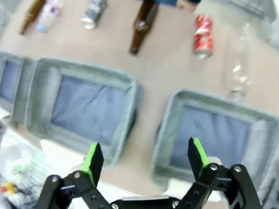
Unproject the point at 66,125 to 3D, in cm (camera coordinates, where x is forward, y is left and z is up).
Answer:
(43.3, 21.4, -5.4)

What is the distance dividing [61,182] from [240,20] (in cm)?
185.2

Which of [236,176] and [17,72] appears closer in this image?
[236,176]

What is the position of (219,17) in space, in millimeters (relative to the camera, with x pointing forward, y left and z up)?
(1258, -788, 891)

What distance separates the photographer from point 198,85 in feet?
1.341

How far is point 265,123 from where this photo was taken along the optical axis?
13.11 inches

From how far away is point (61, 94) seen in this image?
44.2cm

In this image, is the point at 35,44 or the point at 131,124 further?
the point at 35,44

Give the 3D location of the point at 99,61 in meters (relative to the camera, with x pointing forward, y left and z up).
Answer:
(0.447, 0.116, 0.134)

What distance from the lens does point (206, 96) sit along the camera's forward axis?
31.5 centimetres

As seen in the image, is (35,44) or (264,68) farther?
(35,44)

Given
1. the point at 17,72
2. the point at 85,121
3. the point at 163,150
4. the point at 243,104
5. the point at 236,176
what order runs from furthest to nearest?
the point at 17,72, the point at 85,121, the point at 163,150, the point at 243,104, the point at 236,176

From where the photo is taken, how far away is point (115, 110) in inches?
16.45

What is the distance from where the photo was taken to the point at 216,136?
38.1 centimetres

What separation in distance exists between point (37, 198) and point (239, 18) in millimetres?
2150

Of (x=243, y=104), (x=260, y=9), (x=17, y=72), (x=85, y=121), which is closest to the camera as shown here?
(x=243, y=104)

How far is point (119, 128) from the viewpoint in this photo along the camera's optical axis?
0.404m

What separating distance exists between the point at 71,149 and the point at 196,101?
0.349 metres

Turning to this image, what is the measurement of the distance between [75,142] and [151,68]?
29.7cm

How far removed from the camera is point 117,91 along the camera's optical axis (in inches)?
16.61

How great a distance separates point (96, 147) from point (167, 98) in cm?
30.3

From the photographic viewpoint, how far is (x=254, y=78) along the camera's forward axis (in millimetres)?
391

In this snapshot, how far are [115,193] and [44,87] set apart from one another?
44.1 centimetres
